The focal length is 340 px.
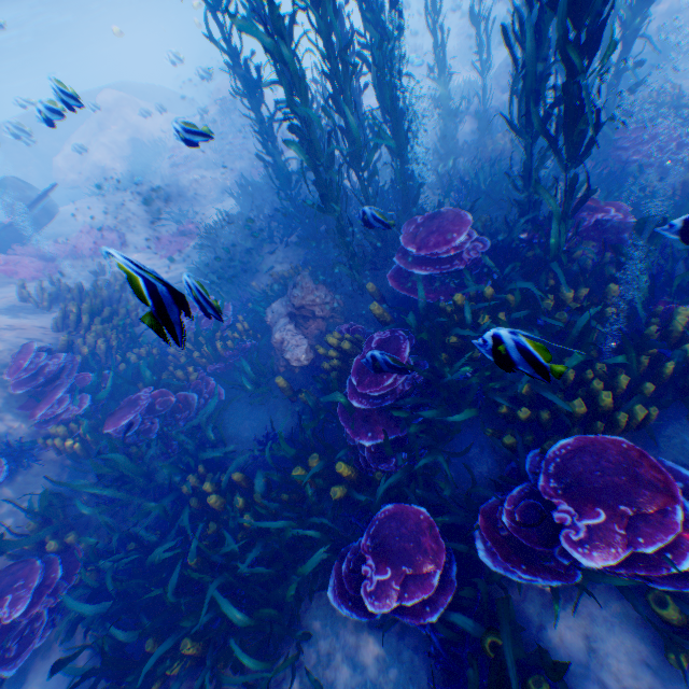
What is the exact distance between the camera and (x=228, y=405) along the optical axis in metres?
6.86

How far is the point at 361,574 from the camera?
3.64 meters

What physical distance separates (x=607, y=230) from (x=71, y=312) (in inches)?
427

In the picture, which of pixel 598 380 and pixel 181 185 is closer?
pixel 598 380

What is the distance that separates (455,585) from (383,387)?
223 centimetres

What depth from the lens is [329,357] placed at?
237 inches

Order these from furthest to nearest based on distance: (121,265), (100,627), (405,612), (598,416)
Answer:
1. (100,627)
2. (598,416)
3. (405,612)
4. (121,265)

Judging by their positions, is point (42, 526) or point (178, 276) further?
point (178, 276)

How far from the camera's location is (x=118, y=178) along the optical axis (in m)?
20.6

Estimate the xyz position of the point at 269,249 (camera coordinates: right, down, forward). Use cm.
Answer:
(-237, -301, 1090)

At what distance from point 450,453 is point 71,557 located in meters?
5.73

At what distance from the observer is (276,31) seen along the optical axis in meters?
4.33

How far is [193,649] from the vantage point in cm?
375

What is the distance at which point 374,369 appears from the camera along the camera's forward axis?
4.47 metres

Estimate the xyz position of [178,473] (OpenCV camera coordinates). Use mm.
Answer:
(-2691, 2082, 5574)

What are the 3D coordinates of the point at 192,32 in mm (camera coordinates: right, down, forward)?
(-35209, -72036, 79625)

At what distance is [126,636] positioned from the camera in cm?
393

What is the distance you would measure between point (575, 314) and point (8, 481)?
29.9 ft

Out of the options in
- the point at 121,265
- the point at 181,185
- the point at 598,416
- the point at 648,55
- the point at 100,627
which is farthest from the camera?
the point at 181,185

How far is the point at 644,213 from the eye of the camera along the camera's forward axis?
6324 mm

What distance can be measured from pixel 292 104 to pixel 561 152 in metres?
6.31

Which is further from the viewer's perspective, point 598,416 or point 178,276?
point 178,276

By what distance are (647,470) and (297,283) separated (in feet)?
18.3
